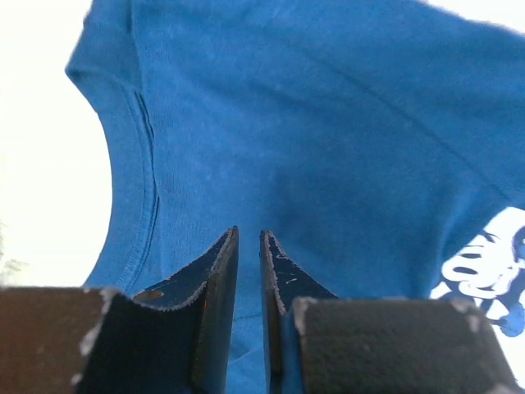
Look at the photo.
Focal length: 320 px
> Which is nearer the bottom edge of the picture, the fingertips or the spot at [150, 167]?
The fingertips are nearer the bottom of the picture than the spot at [150, 167].
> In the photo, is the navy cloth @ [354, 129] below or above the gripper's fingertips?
In the photo, the navy cloth @ [354, 129] is above the gripper's fingertips.
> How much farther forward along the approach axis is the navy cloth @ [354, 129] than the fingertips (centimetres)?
About 6.3 centimetres, forward only.
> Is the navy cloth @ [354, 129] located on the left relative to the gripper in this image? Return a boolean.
false
